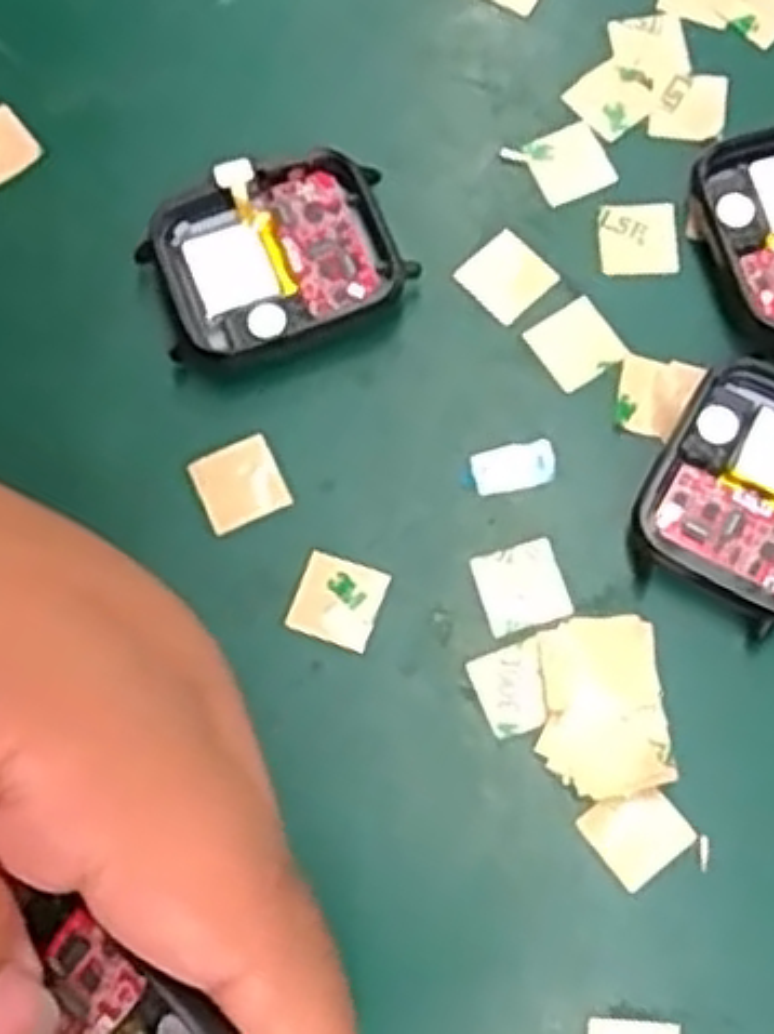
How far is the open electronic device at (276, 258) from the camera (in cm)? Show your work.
Edge pixels: (135, 262), (380, 173)
Actual span ≈ 5.0 cm
Span in pixels = sqrt((380 - 135)^2 + (262 - 173)^2) = 261 px
Focal length ≈ 1320 px
Depth = focal length * actual span / span in pixels = 1320 * 5.0 / 261 = 25.3 cm
